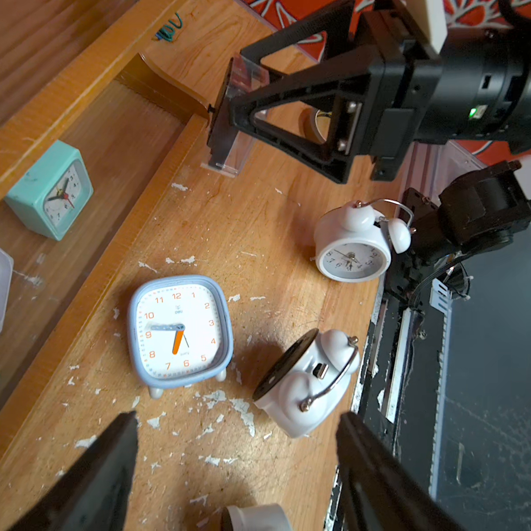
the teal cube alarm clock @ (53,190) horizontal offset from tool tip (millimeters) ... left: 142
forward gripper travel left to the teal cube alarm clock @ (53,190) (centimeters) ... 17
